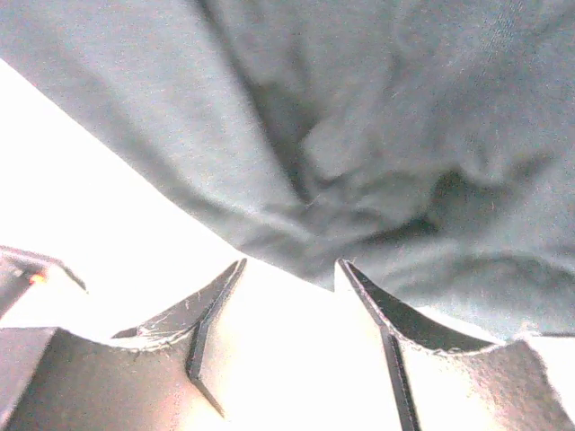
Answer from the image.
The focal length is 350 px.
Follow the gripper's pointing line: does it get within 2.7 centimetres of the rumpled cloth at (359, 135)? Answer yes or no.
No

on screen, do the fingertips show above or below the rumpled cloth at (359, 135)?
Below

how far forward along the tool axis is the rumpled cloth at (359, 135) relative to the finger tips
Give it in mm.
Roughly 48 millimetres

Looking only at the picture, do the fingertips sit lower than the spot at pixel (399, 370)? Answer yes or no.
No

